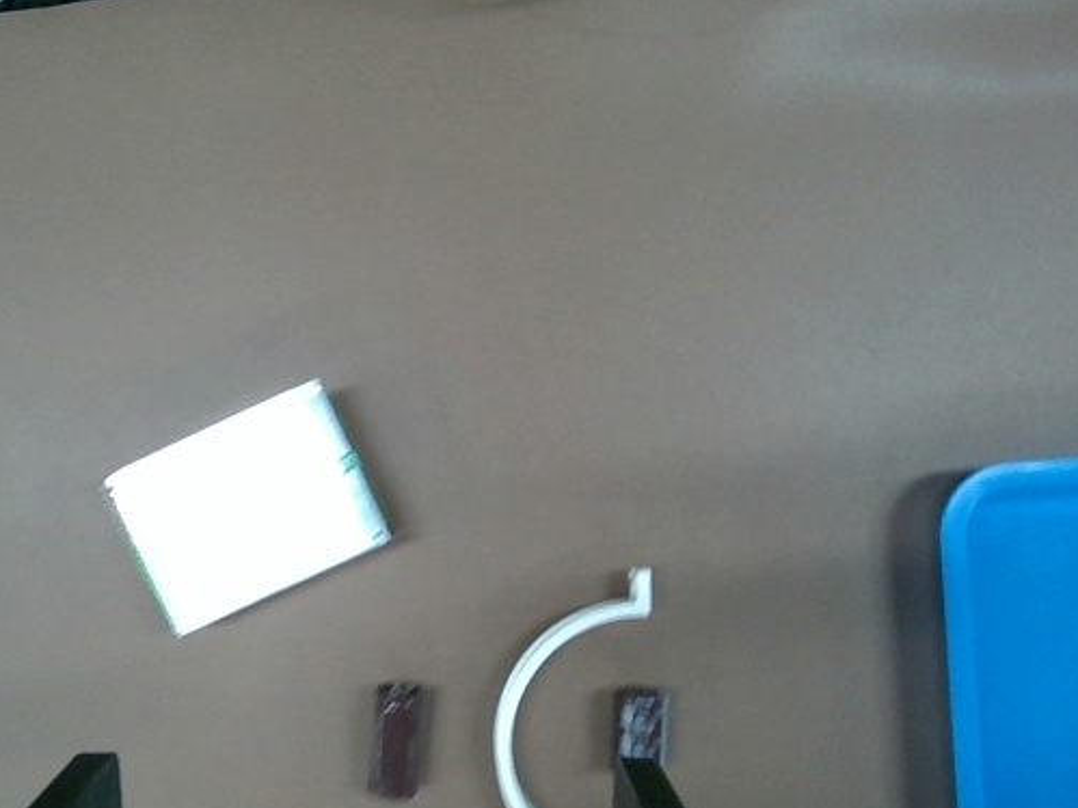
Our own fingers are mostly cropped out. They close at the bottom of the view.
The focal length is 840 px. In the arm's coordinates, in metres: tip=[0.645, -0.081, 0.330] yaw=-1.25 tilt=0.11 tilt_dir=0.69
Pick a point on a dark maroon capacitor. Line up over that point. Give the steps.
Dark maroon capacitor: at (400, 705)
Going straight down, the gripper lands at: (427, 600)
Gap right in the picture ~ -0.016 m
Gap up in the picture ~ -0.058 m
Picture right, in the arm's axes = (cos(yaw), sin(yaw)) = (cos(-1.25), sin(-1.25)) = (0.315, -0.949)
Picture up, in the arm's axes = (-sin(yaw), cos(yaw)) = (0.949, 0.315)
Move = gap right * picture right + gap up * picture up = -0.016 * (0.315, -0.949) + (-0.058) * (0.949, 0.315) = (-0.060, -0.003) m
Target = tip + move = (0.645, -0.081) + (-0.060, -0.003) = (0.585, -0.084) m
Distance to move = sqrt((-0.060)**2 + (-0.003)**2) = 0.060 m
Lined up before moving (within 0.02 m)? 0.060 >= 0.02, so no
